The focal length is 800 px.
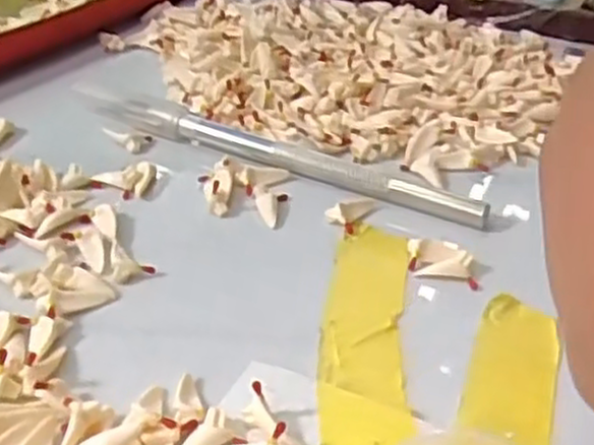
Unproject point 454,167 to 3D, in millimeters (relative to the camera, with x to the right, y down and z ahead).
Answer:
(51, -18, 261)

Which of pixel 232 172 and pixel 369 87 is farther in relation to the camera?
pixel 369 87

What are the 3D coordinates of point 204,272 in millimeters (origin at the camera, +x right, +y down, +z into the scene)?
(-25, 14, 216)

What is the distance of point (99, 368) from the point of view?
184mm

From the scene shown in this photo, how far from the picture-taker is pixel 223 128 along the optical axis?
0.263 m

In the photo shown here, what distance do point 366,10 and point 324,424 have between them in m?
0.251

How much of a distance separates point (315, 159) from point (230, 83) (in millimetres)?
55

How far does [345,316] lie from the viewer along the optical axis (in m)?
0.201

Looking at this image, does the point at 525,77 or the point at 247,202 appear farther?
the point at 525,77

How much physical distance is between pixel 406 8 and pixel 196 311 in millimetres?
205

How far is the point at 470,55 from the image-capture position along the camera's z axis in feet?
1.055

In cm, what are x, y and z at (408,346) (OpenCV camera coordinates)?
(2.7, 3.0, 19.2)

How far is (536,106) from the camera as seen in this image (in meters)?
0.287

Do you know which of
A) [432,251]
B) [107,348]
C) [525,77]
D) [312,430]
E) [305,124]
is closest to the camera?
[312,430]

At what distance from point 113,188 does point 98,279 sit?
0.046 meters

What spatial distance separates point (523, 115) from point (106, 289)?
0.161m

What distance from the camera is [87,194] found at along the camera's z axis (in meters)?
0.239

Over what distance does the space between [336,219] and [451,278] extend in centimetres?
3.8

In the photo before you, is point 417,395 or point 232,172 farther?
point 232,172

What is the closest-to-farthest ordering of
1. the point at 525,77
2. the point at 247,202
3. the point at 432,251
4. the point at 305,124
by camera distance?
the point at 432,251 → the point at 247,202 → the point at 305,124 → the point at 525,77

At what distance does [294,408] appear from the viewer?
0.172 m

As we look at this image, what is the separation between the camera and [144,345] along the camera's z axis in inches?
7.50

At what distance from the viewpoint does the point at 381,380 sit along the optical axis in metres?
0.182
